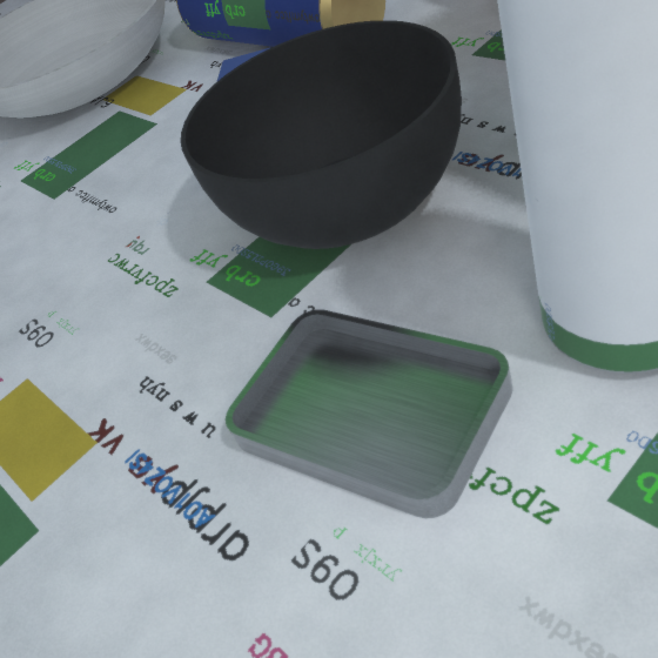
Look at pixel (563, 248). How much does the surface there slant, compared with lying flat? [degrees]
Roughly 90°

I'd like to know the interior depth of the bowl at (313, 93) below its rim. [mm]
Roughly 51 mm

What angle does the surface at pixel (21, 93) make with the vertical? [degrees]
Roughly 15°

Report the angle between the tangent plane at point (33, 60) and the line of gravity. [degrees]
Roughly 55°

